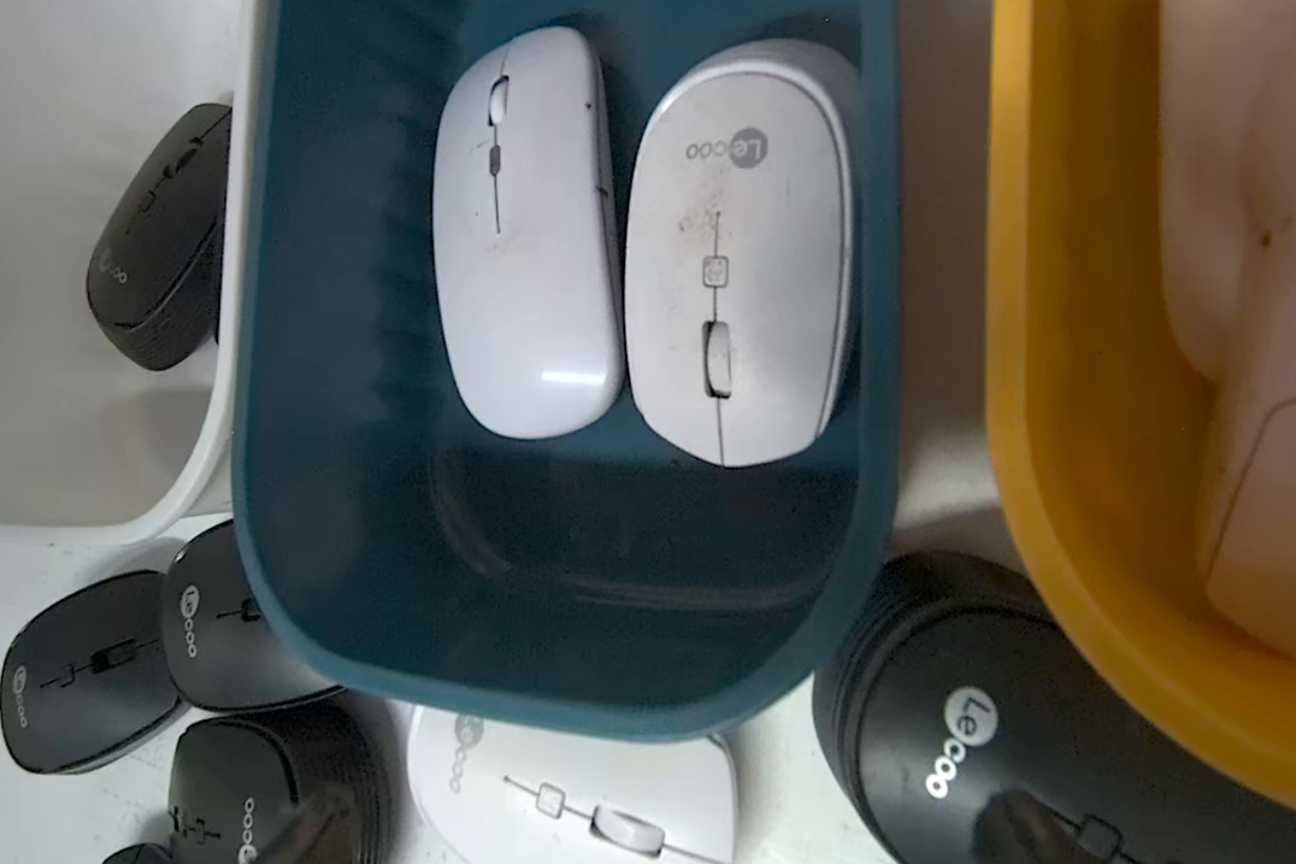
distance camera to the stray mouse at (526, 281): 21.8cm
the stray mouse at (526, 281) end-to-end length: 10.6cm
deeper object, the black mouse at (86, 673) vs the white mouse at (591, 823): The black mouse
